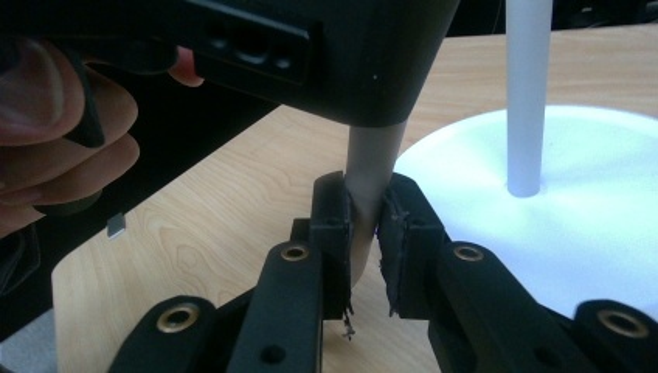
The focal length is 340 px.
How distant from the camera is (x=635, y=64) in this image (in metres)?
0.305

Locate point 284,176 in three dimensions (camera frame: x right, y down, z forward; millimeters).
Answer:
(-47, -11, 368)

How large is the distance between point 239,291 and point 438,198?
0.544ft

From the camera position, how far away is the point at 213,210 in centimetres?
36.5

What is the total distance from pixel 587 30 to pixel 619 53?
0.253 feet

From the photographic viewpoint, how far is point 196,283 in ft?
0.934

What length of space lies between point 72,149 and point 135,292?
0.786 ft

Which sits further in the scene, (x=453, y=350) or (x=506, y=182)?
(x=506, y=182)

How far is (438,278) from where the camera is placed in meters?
0.070

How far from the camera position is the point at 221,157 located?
1.527 ft

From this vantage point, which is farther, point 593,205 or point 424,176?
point 424,176

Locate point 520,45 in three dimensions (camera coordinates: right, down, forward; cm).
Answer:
(9.5, -6.9, 16.5)

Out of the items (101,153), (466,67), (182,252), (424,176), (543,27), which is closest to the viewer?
(101,153)

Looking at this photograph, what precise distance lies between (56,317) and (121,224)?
12.2cm

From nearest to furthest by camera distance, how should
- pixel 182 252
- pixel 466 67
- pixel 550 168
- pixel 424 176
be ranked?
pixel 550 168 → pixel 424 176 → pixel 182 252 → pixel 466 67

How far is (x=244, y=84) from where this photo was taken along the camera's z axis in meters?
0.059

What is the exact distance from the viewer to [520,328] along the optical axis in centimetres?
5.1

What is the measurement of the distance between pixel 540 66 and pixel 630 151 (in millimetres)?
110

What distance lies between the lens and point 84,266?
1.215 feet

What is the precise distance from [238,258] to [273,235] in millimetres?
36

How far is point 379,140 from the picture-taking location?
0.086 metres

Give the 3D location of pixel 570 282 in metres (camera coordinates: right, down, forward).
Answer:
(0.123, 0.049, 0.171)

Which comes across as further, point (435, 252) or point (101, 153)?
point (101, 153)
